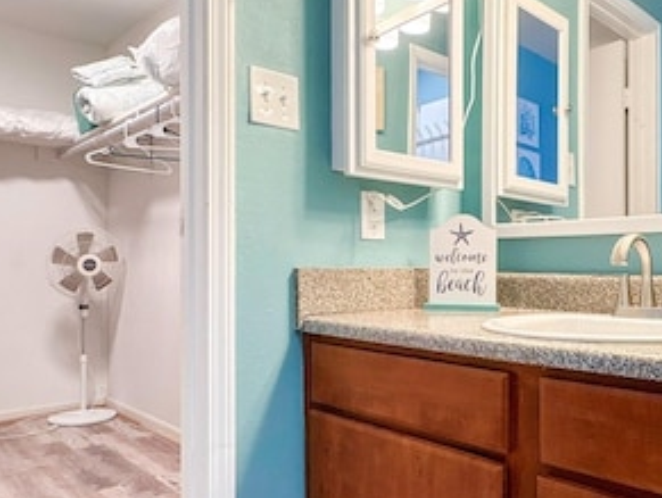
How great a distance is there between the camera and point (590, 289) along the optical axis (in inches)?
52.4

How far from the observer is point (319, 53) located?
1417 mm

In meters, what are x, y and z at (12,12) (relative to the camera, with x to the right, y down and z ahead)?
(-1.69, -1.28, 3.47)

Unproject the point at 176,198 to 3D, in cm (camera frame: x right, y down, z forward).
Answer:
(-79, -26, 323)

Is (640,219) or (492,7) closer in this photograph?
(640,219)

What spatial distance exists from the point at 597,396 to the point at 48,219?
3.68 m

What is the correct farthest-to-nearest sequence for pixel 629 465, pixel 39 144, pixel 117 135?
pixel 39 144 > pixel 117 135 > pixel 629 465

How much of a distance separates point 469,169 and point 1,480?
239cm

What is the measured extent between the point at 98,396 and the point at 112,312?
0.54 metres

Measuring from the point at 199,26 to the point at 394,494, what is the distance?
1.03 meters

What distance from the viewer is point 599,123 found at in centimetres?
139

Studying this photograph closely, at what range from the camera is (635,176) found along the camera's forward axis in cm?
130

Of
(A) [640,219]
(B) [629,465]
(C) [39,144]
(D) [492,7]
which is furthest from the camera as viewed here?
(C) [39,144]

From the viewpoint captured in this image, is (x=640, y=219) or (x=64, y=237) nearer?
(x=640, y=219)

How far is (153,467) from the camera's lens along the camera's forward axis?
8.99 ft

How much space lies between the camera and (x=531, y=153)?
154cm

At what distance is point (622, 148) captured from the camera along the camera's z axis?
4.38 ft

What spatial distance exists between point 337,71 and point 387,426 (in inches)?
32.4

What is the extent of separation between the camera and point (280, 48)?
1355 millimetres

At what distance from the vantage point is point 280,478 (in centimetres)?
129

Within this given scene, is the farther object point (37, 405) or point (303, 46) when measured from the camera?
point (37, 405)

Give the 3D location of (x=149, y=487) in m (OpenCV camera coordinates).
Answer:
(-0.74, 1.01, 2.49)

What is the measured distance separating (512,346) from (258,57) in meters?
0.86
